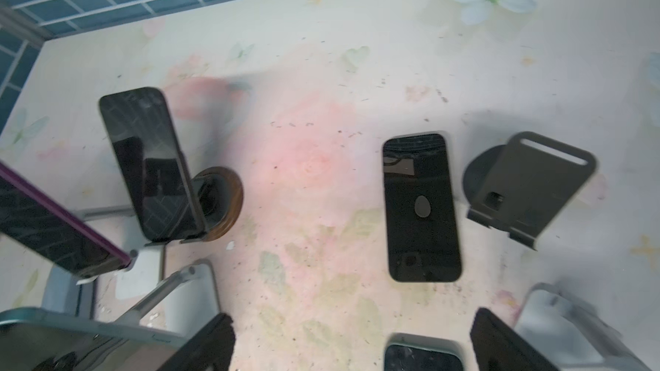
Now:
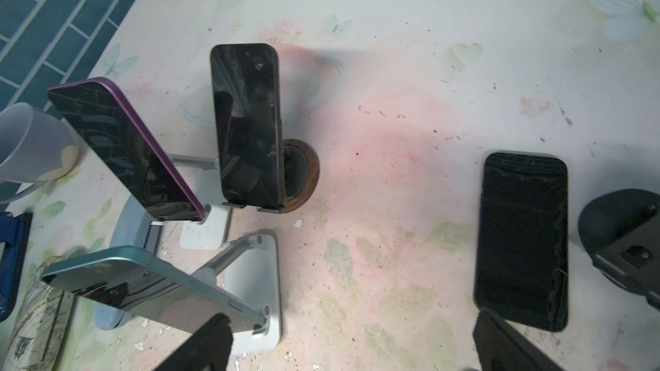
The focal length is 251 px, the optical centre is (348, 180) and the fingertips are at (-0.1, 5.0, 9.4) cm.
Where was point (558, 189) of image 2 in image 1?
[440, 159]
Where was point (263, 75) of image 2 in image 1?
[154, 116]
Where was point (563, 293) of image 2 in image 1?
[457, 247]
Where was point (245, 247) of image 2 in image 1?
[177, 281]
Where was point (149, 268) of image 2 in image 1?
[44, 325]
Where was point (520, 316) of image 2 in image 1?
[427, 275]
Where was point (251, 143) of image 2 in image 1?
[164, 180]
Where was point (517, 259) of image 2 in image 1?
[417, 227]
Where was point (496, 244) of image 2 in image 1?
[400, 219]
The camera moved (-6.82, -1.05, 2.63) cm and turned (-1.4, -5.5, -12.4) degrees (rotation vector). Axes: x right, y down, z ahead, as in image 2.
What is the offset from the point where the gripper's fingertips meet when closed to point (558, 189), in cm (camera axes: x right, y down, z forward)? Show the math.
Match in image 1: (440, 159)
Lens distortion: small
Without the rotation = (440, 159) rotated by (1.4, 5.5, 12.4) degrees = (472, 176)
Shift in x = 472 - 558 = -86 px
Pixels from centre = 472 - 348 = 124 px
Depth = (focal length * move right - pixels from centre * move ahead) / shift = (251 * (-6.82) - 124 * 2.63) / (-86) = (-1711.82 - 326.12) / (-86) = -2037.94 / (-86) = 23.7 cm
Right of the camera ~ 19.8 cm
Down from the camera ~ 0.7 cm
From the fingertips = (right, down, depth) - fingertips = (19.8, 0.7, 23.7) - (-0.1, 5.0, 9.4) = (19.9, -4.3, 14.3) cm
If I closed now, would that point be between the fingertips? no
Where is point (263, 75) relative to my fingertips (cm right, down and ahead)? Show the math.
Match in image 1: (154, 116)
Lens distortion: small
Without the rotation = (154, 116) rotated by (1.4, 5.5, 12.4) degrees = (206, 78)
Shift in x = 206 - 263 = -57 px
Pixels from centre = 206 - 348 = -142 px
Depth = (focal length * move right - pixels from centre * move ahead) / shift = (251 * (-6.82) - (-142) * 2.63) / (-57) = (-1711.82 - (-373.46)) / (-57) = -1338.36 / (-57) = 23.5 cm
Right of the camera ~ -8.0 cm
Down from the camera ~ -9.3 cm
From the fingertips = (right, down, depth) - fingertips = (-8.0, -9.3, 23.5) - (-0.1, 5.0, 9.4) = (-7.9, -14.3, 14.1) cm
If I closed now, would that point be between the fingertips? no
